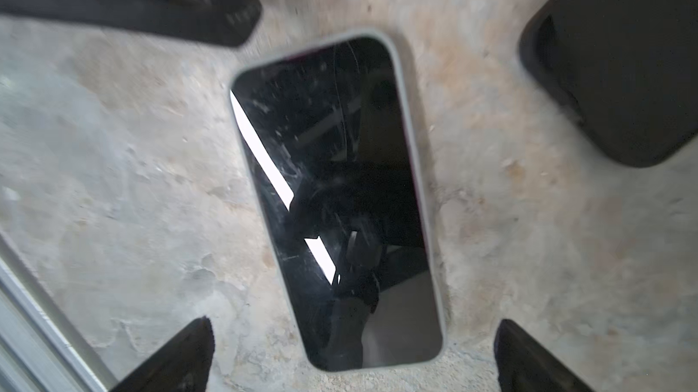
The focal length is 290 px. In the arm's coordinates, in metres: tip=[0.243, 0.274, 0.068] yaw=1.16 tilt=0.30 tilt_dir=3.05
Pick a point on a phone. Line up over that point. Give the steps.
Phone: at (319, 101)
Going straight down, the gripper lands at: (351, 267)
Gap right in the image ≈ -0.013 m
Gap up in the image ≈ 0.072 m
Image right, in the arm's axes = (cos(yaw), sin(yaw)) = (cos(1.16), sin(1.16)) = (0.399, 0.917)
Image up, in the arm's axes = (-sin(yaw), cos(yaw)) = (-0.917, 0.399)
Move = gap right * image right + gap up * image up = -0.013 * (0.399, 0.917) + 0.072 * (-0.917, 0.399) = (-0.071, 0.017) m
New position = tip + move = (0.243, 0.274) + (-0.071, 0.017) = (0.172, 0.291) m
Distance to move = sqrt((-0.071)^2 + 0.017^2) = 0.073 m
Lined up before the move (within 0.02 m)? 0.073 >= 0.02, so no
